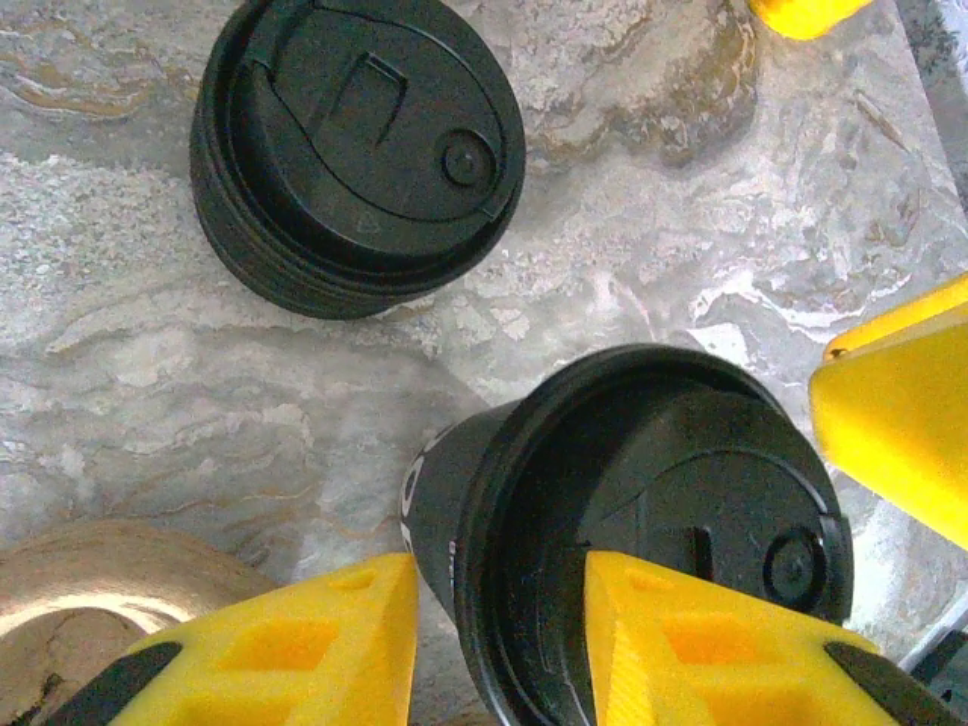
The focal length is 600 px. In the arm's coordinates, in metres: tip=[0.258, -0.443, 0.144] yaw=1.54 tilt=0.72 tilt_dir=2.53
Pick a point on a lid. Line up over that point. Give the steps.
Lid: pixel (664, 513)
Going straight down, the gripper lands at: (476, 575)
Offset right in the picture ≈ 0.028 m
Offset up in the picture ≈ 0.011 m
Picture right, in the arm's axes = (cos(yaw), sin(yaw)) = (cos(1.54), sin(1.54)) = (0.031, 1.000)
Picture up, in the arm's axes = (-sin(yaw), cos(yaw)) = (-1.000, 0.031)
Move = offset right × picture right + offset up × picture up = 0.028 × (0.031, 1.000) + 0.011 × (-1.000, 0.031) = (-0.010, 0.028) m
Goal = tip + move = (0.258, -0.443) + (-0.010, 0.028) = (0.248, -0.415) m
Length of the move = √((-0.010)² + 0.028²) = 0.030 m
Already lined up (within 0.02 m)? 0.030 ≥ 0.02, so no
